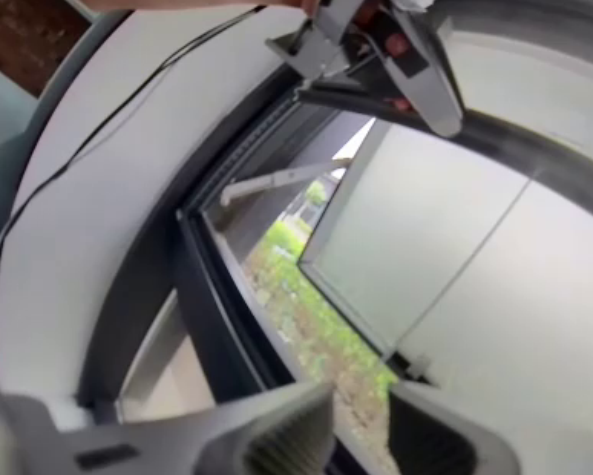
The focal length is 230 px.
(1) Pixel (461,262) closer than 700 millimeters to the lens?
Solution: yes
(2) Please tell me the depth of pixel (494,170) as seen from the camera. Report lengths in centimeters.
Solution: 32.7 centimeters
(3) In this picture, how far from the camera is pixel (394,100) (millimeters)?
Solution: 212 millimeters
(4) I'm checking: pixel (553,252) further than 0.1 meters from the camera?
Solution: yes
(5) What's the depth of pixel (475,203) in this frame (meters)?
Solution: 0.347 meters
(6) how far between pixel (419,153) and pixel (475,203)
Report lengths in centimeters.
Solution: 17.2 centimeters
